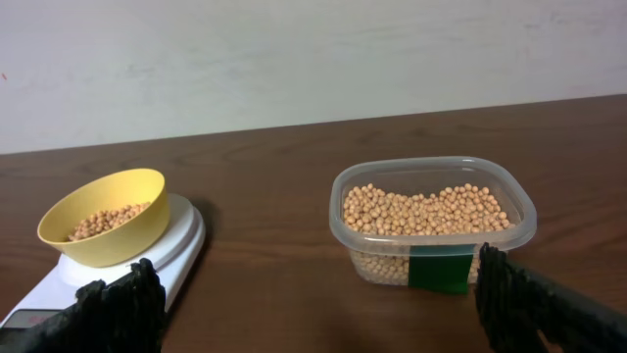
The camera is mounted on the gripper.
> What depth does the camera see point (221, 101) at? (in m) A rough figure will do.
Looks like 0.62 meters.
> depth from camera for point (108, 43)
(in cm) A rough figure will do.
Its depth is about 58 centimeters.
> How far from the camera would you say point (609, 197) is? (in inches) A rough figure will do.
Close to 13 inches.
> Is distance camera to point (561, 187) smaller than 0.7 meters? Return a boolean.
True
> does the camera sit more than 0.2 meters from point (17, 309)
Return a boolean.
True
